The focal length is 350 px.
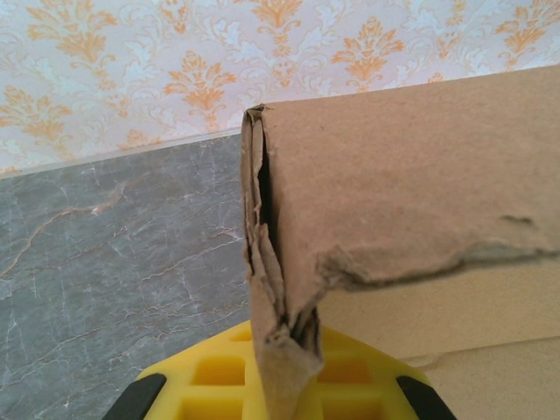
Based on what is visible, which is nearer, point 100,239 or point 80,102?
point 100,239

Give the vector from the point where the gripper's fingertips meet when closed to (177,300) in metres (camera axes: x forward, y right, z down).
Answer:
(0.127, -0.065, 0.023)

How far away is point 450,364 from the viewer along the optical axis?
18.1 centimetres

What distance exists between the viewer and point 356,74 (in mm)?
303

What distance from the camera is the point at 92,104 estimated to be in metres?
0.285

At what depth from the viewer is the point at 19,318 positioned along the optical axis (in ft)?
0.738

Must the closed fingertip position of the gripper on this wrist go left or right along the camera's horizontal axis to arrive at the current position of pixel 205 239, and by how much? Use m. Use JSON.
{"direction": "left", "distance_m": 0.051}

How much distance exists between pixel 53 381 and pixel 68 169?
174 millimetres

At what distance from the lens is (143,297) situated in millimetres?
225

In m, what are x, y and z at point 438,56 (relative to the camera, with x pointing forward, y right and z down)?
(0.300, 0.144, -0.136)

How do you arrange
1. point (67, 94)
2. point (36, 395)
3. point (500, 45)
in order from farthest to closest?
1. point (500, 45)
2. point (67, 94)
3. point (36, 395)

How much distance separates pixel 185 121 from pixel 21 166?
15.7 cm

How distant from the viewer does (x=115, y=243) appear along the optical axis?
0.250m

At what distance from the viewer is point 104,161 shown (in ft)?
0.977

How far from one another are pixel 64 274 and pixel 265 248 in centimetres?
22.7

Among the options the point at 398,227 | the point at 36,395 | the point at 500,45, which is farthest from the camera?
the point at 500,45

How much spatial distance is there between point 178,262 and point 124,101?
15.0 cm

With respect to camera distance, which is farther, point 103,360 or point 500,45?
point 500,45

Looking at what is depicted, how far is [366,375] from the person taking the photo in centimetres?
6.5

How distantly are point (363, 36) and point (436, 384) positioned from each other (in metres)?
0.251

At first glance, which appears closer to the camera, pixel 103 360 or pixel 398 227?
pixel 398 227

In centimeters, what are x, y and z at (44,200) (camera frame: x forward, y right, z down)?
(28.0, -19.0, -0.8)

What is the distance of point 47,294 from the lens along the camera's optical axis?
23.2cm

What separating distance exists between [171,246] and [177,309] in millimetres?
47

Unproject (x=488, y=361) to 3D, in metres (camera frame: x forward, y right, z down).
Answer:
(0.181, 0.113, 0.080)

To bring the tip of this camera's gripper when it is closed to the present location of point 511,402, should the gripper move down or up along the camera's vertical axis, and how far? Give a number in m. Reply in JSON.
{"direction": "down", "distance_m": 0.061}

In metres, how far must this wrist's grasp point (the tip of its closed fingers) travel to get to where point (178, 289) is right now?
0.148
